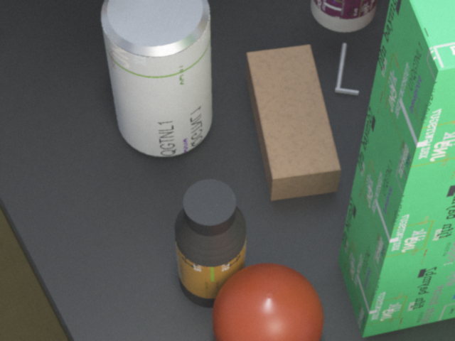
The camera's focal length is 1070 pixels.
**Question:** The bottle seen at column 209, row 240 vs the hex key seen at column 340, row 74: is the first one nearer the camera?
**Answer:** Yes.

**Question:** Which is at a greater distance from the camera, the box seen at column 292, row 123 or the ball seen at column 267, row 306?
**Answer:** The box.

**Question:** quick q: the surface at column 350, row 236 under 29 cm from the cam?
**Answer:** No.

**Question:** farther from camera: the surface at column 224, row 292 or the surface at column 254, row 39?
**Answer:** The surface at column 254, row 39.

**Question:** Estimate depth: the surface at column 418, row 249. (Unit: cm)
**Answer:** 57.2 cm.

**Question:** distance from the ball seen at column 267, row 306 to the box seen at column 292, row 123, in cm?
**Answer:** 15.4 cm.

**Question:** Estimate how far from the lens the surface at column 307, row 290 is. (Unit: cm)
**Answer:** 62.3 cm.

